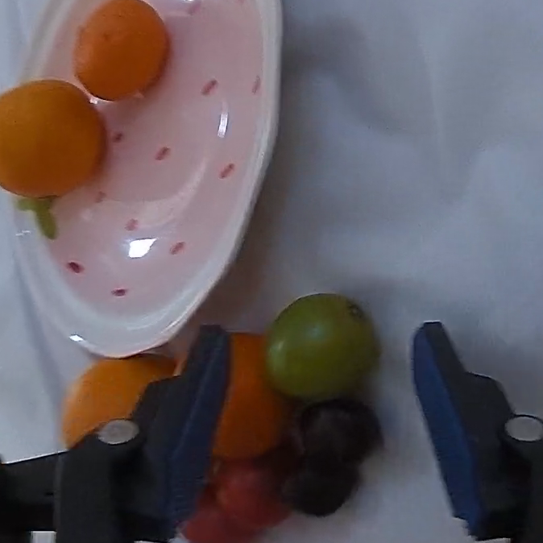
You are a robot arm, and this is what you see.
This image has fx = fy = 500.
The plate at x=142, y=244: which way does the lime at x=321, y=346 have to move to get there, right or left?

left

To bring the lime over to the plate at x=142, y=244, does the robot need to move it down or up in the image?

up

Is the lime narrow enough for the jaws at an opening of 6.6 centimetres? (yes/no)

Yes

Would a robot that picked up the lime and carried it to the plate at x=142, y=244 need to move it farther from the camera or closer to the camera?

farther

